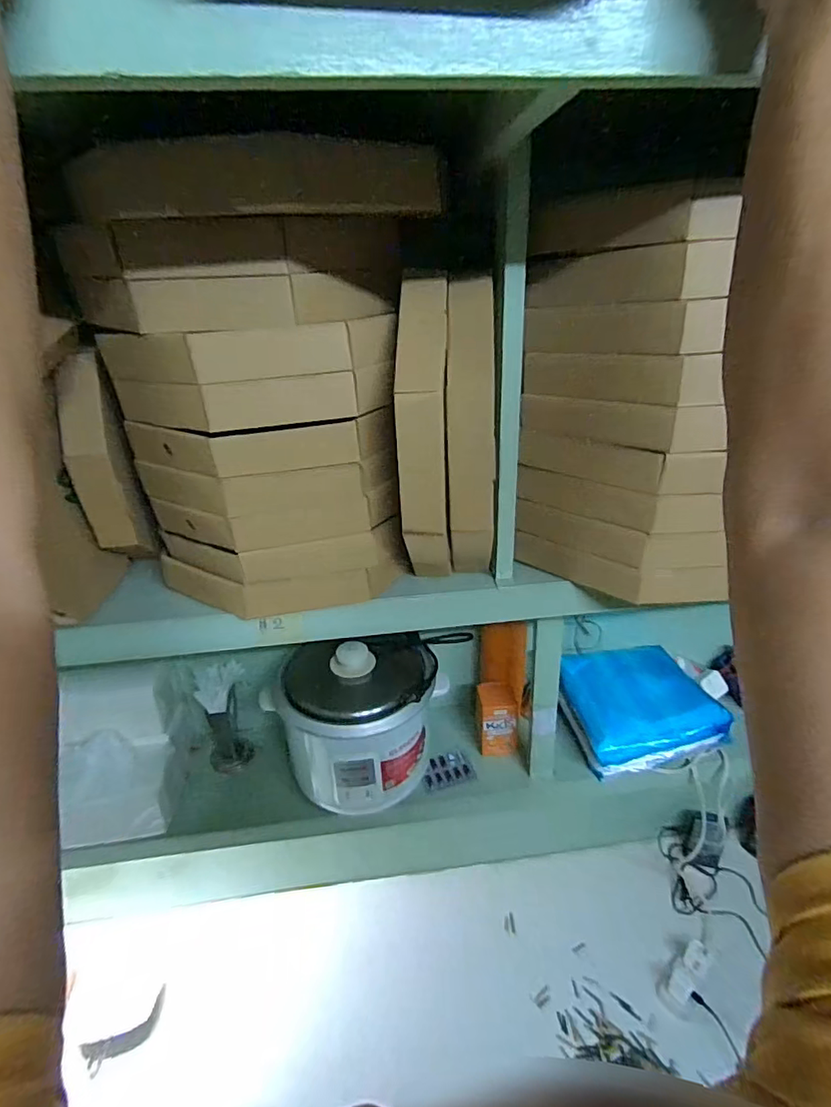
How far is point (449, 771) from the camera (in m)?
0.891
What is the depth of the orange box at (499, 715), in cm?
90.5
